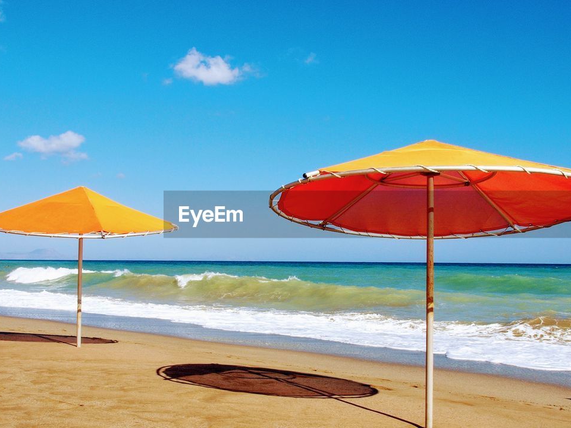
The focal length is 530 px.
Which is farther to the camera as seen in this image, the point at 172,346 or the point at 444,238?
the point at 172,346

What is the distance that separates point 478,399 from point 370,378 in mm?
1463

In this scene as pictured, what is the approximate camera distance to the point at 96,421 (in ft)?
13.1

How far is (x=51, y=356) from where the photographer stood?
674 cm

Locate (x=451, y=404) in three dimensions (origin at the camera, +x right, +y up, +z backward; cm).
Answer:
(167, -192, -538)

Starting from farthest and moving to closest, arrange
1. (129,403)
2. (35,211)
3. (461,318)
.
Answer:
(461,318) → (35,211) → (129,403)

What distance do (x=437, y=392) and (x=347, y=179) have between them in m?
2.95

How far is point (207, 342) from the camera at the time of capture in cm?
1002

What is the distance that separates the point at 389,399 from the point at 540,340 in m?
6.49

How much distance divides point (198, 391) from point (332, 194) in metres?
2.30

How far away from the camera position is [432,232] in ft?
13.1

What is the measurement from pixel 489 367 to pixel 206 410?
522 cm

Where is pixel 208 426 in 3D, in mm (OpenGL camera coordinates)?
(-581, -1605, -4011)

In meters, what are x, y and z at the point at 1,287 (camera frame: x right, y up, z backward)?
(-14.64, -3.79, -27.24)

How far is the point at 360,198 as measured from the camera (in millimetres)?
5226

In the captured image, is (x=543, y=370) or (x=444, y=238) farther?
(x=543, y=370)

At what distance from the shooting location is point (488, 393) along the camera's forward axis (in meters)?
6.28

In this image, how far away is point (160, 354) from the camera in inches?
304

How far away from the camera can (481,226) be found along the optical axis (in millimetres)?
5440

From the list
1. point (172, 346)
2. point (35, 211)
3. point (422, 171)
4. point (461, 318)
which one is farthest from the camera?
point (461, 318)

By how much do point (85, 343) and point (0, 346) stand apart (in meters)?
1.25

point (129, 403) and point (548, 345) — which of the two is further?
point (548, 345)

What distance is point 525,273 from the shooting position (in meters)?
45.3
